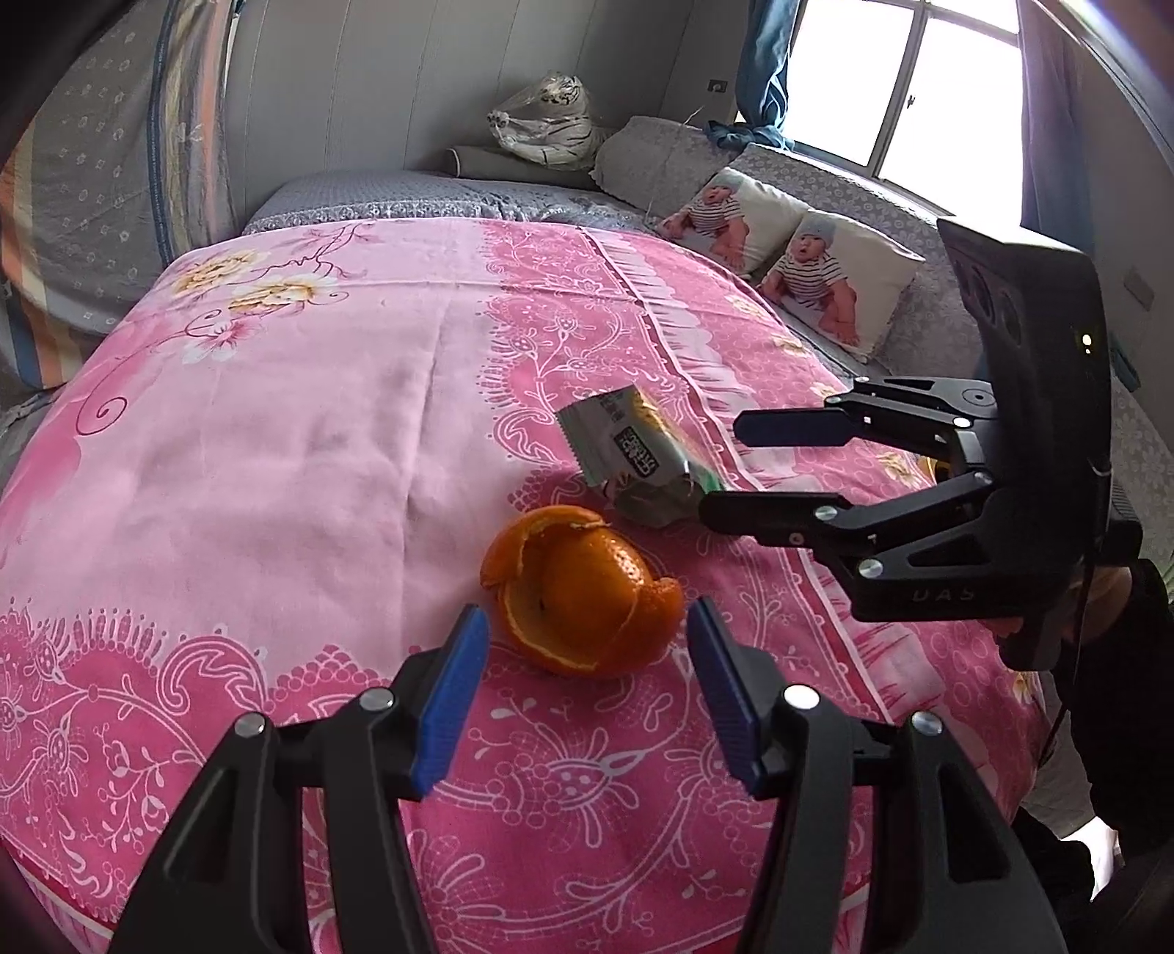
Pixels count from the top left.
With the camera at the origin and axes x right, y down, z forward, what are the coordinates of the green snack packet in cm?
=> (1.6, -1.8, 16.9)
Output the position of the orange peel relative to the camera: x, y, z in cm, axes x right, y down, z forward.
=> (-0.2, 3.1, 13.4)
